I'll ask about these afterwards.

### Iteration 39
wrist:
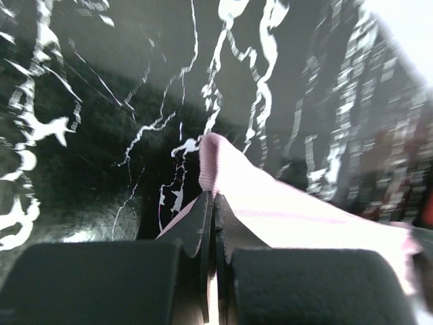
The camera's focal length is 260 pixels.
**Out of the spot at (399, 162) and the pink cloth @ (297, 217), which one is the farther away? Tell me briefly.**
Looks like the spot at (399, 162).

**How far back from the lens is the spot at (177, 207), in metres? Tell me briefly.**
Roughly 0.185 metres from the viewpoint.


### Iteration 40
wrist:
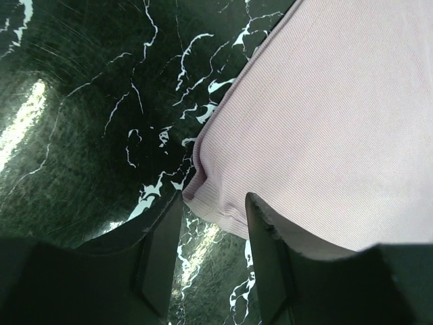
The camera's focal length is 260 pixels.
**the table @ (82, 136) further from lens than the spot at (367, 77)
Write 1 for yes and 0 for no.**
0

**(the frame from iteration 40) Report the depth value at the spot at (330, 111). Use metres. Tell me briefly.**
That's 0.210 metres.

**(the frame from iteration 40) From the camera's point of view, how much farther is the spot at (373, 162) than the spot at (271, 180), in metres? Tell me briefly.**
Around 0.046 metres deeper.


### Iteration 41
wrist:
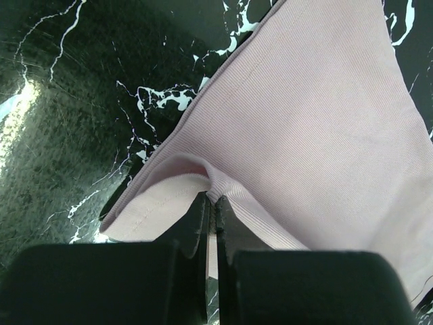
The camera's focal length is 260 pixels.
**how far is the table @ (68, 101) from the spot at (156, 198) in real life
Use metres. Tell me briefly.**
My estimate is 0.081 metres.


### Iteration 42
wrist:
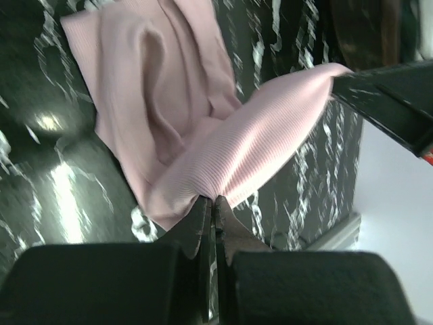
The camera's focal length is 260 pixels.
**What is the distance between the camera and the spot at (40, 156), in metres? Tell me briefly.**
Estimated at 0.201 metres.

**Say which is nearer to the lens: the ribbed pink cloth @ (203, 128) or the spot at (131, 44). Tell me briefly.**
It's the spot at (131, 44).

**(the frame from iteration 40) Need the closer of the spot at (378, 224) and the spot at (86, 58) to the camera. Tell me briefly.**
The spot at (86, 58), by the look of it.


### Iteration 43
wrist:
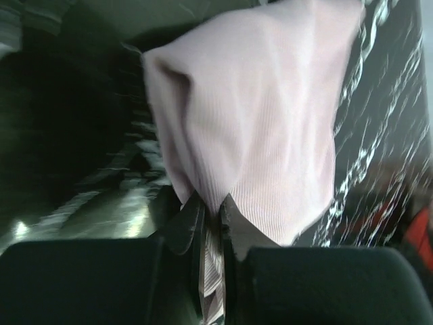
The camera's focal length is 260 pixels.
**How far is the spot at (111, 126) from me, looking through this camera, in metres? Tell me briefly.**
I'd say 0.129 metres.

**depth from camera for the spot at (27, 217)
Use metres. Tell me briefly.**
I'd say 0.115 metres.

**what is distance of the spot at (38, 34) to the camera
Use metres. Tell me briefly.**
About 0.101 metres.

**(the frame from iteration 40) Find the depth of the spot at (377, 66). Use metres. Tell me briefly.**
The spot at (377, 66) sits about 0.221 metres away.

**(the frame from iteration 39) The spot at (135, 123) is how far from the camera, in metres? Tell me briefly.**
Its depth is about 0.156 metres.

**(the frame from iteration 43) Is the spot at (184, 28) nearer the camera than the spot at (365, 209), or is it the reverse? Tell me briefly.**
The spot at (184, 28) is nearer.

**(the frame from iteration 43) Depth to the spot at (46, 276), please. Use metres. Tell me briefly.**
Estimated at 0.031 metres.

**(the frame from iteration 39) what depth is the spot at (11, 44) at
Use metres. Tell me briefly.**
The depth is 0.116 metres.

